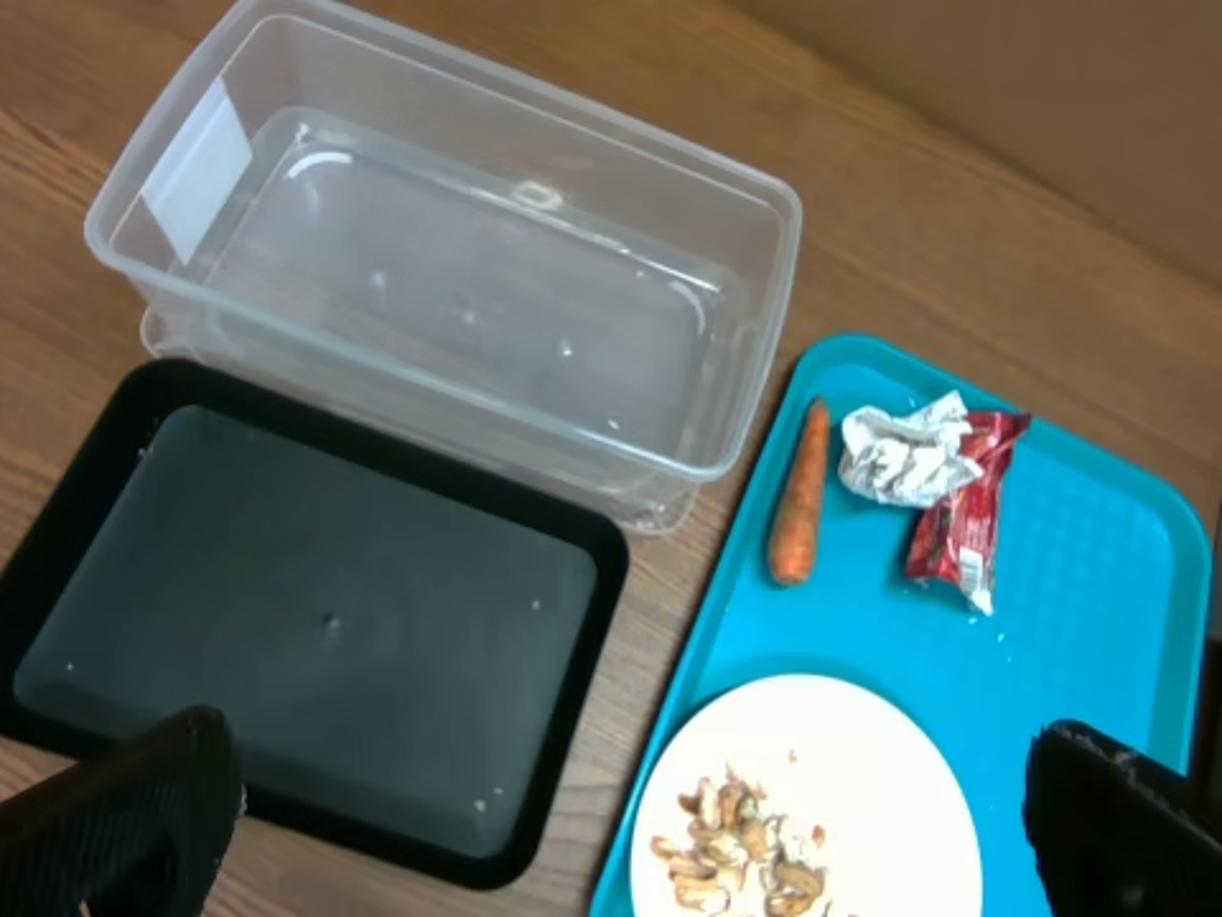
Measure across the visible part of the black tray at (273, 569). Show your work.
Actual span ≈ 27.6 cm
Opposite edges: (32, 528), (582, 706)
Span in the image = sqrt((582 - 32)^2 + (706 - 528)^2) = 578 px
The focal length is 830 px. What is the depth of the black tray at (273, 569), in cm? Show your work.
Distance = focal length * actual span / span in the image = 830 * 27.6 / 578 = 39.6 cm
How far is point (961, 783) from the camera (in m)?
0.47
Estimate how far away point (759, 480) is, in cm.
49.5
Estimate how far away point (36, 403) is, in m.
0.43
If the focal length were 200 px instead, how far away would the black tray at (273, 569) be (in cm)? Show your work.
Distance = focal length * actual span / span in the image = 200 * 27.6 / 578 = 9.6 cm
